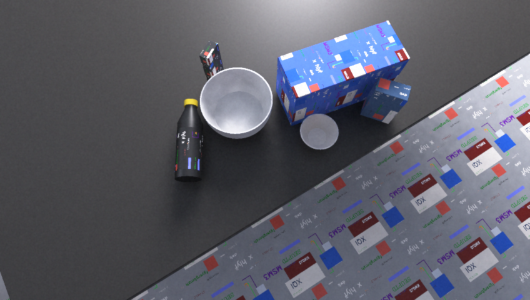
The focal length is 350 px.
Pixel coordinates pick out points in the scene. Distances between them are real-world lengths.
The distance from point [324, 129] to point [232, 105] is 212 millimeters.
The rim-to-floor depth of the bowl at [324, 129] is 33 millimeters.
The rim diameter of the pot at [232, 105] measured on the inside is 146 millimeters.
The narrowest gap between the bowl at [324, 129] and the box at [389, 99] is 73 millimeters.
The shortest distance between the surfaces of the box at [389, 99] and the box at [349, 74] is 4 millimeters.
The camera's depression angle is 72 deg.
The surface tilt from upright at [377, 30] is 90 deg.
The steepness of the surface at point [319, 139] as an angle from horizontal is 0 deg.
